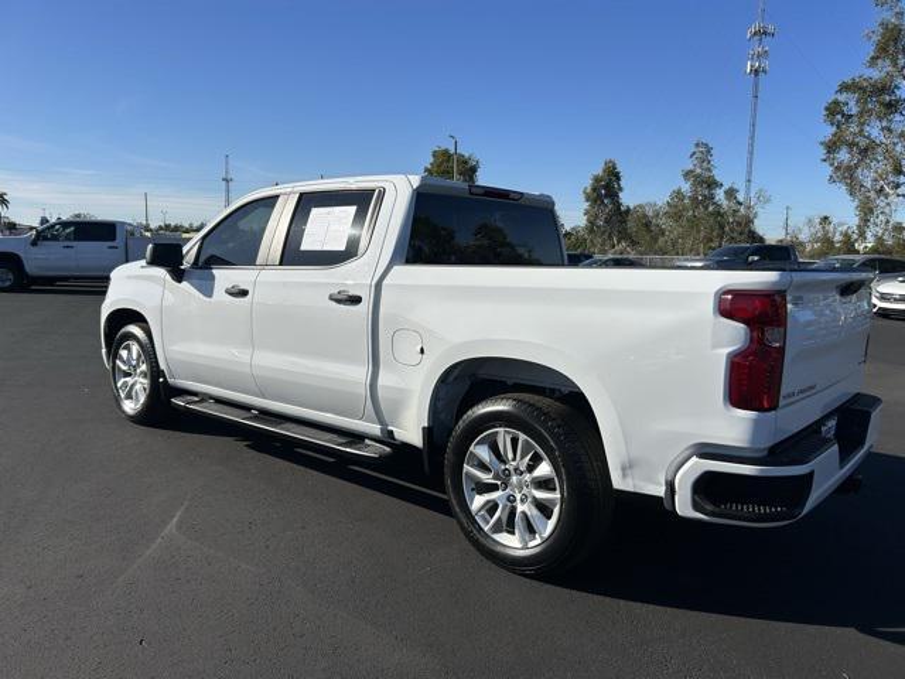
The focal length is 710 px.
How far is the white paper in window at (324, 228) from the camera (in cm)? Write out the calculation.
Opposite edges: (300, 250), (356, 206)
Physical size ~ 43.8 cm
Size in pixels = sqrt((356 - 300)**2 + (250 - 206)**2) = 71 px
Depth = focal length * physical size / size in pixels = 710 * 43.8 / 71 = 438.0 cm
